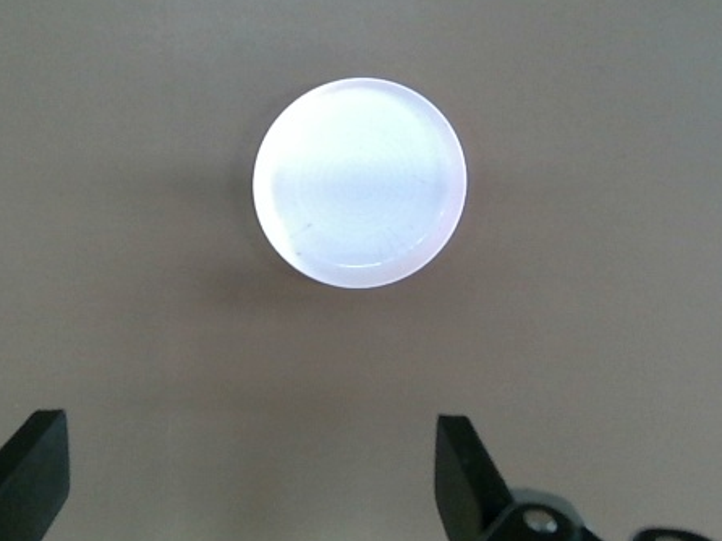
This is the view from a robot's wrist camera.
The axial distance from the jaws to the white round plate @ [361, 167] is 15.7 inches.
The horizontal offset in the image from the tool tip to the white round plate @ [361, 167] is 2.8 inches right.
For the jaws to point directly at the white round plate @ [361, 167], the camera frame direction is up.
